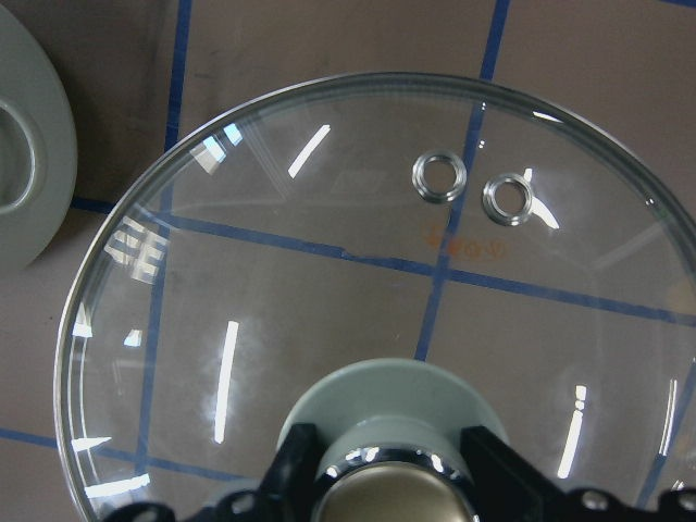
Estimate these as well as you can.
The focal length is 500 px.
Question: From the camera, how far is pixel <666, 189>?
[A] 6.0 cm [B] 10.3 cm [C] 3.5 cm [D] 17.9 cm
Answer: [D] 17.9 cm

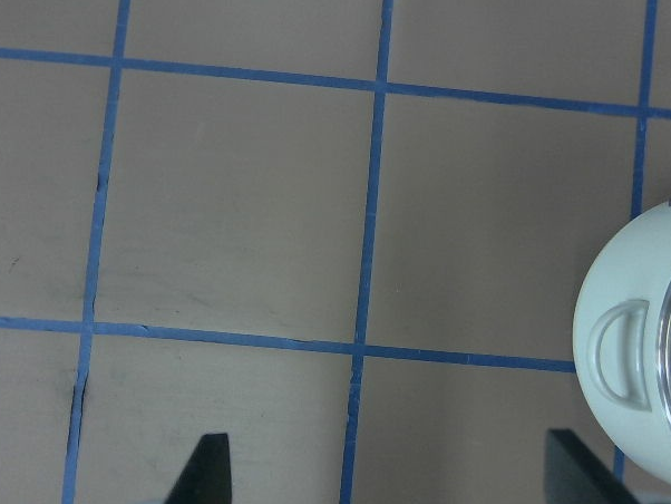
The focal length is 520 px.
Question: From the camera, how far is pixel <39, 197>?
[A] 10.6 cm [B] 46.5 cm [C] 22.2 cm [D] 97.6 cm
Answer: [B] 46.5 cm

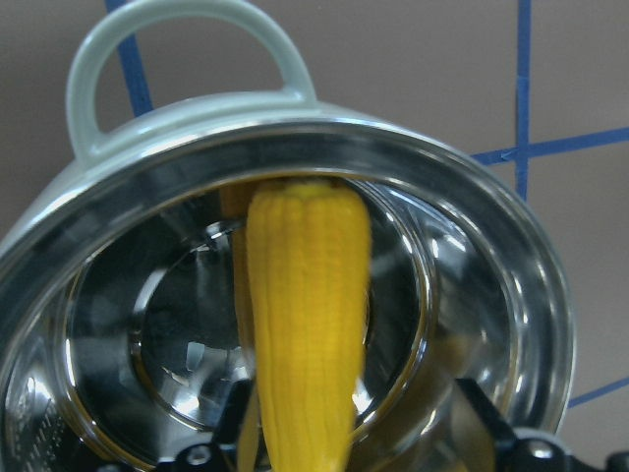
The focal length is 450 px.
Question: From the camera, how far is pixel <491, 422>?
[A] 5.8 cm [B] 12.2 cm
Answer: [B] 12.2 cm

